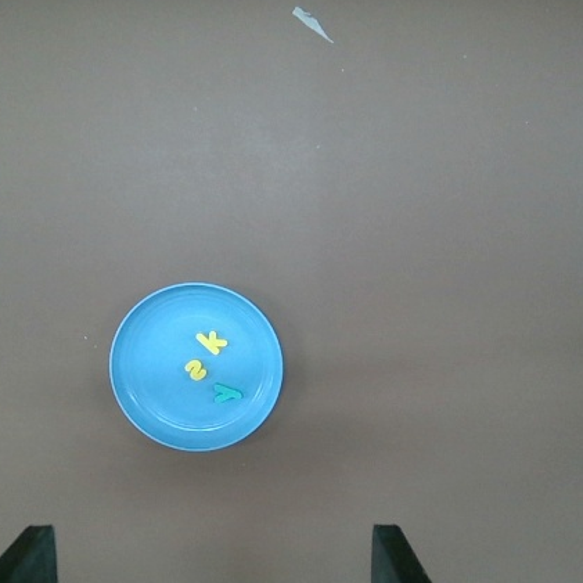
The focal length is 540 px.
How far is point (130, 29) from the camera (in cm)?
57.9
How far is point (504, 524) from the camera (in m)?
0.674
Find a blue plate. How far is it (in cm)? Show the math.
Pixel: (197, 352)
Edge pixels: (110, 366), (281, 366)
Size in the image = 281 - 110 = 171 px
Real size ≈ 19.7 cm
Depth = focal length * real size / size in the image = 540 * 19.7 / 171 = 62.2 cm
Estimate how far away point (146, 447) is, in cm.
65.6
